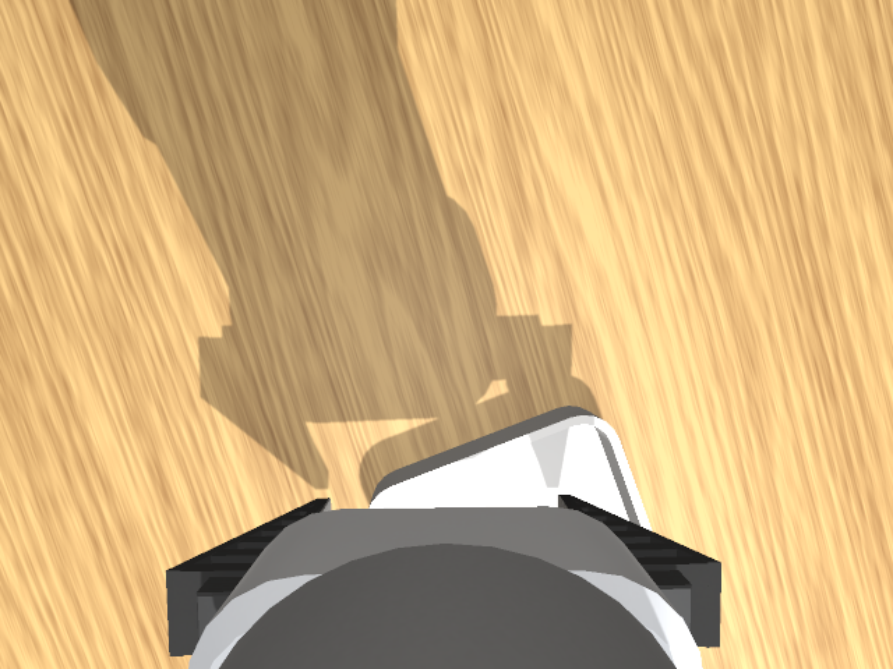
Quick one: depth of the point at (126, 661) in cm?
~15.1 cm
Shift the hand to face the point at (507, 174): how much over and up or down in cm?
right: 2.1 cm, then up: 11.0 cm
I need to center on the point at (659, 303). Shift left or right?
right
